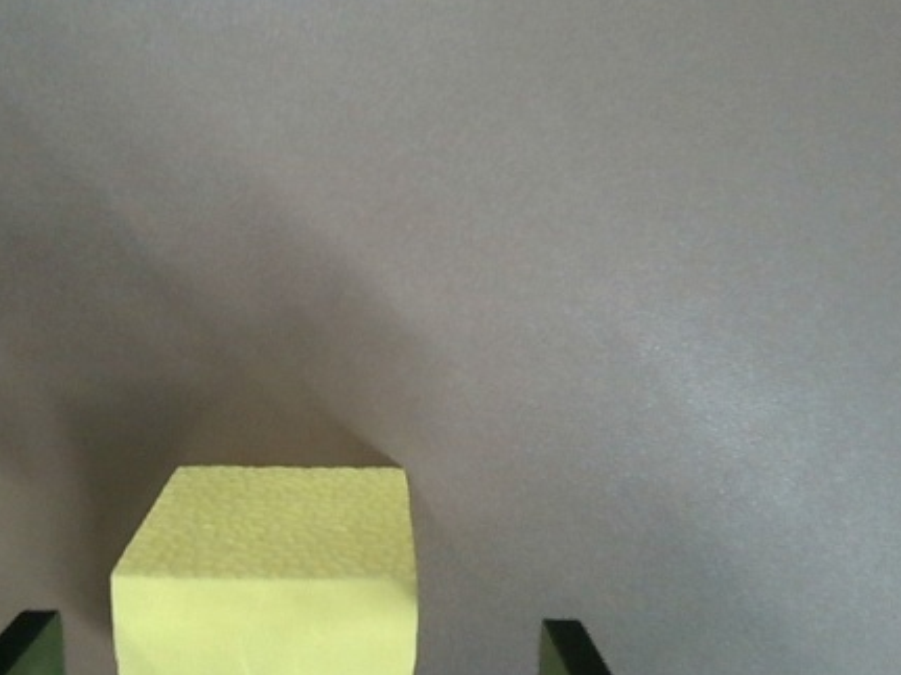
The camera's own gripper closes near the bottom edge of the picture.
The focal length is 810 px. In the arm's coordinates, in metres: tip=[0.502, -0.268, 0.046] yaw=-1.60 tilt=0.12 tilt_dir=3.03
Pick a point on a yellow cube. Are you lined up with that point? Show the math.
Yellow cube: at (266, 646)
Where the gripper would land: (302, 659)
Gap right in the picture ≈ -0.005 m
Gap up in the picture ≈ 0.013 m
Picture right, in the arm's axes = (cos(yaw), sin(yaw)) = (cos(-1.60), sin(-1.60)) = (-0.029, -1.000)
Picture up, in the arm's axes = (-sin(yaw), cos(yaw)) = (1.000, -0.029)
Move = gap right × picture right + gap up × picture up = -0.005 × (-0.029, -1.000) + 0.013 × (1.000, -0.029) = (0.013, 0.005) m
Goal = tip + move = (0.502, -0.268) + (0.013, 0.005) = (0.515, -0.263) m
Distance to move = √(0.013² + 0.005²) = 0.014 m
Lined up (within 0.02 m)? 0.014 < 0.02, so yes
